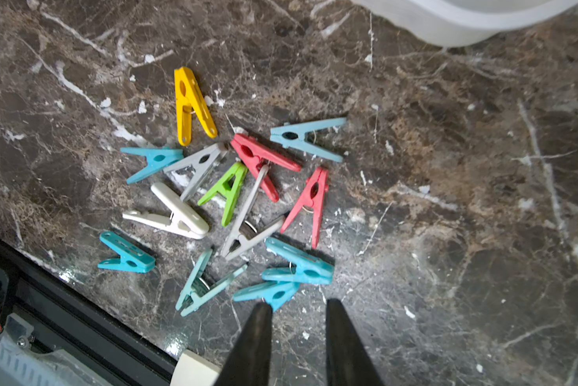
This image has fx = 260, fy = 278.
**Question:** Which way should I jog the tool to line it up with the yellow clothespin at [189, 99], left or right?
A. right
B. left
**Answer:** B. left

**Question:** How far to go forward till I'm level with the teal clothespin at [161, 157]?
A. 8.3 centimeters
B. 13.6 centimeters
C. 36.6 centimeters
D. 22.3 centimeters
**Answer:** B. 13.6 centimeters

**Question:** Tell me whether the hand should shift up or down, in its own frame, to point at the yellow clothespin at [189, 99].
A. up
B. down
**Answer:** A. up

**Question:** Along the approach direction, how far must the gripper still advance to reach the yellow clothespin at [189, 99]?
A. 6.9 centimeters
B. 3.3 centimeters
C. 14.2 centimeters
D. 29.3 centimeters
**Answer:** C. 14.2 centimeters

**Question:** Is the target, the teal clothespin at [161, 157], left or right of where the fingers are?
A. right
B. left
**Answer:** B. left

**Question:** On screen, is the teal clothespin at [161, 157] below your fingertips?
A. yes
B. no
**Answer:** B. no

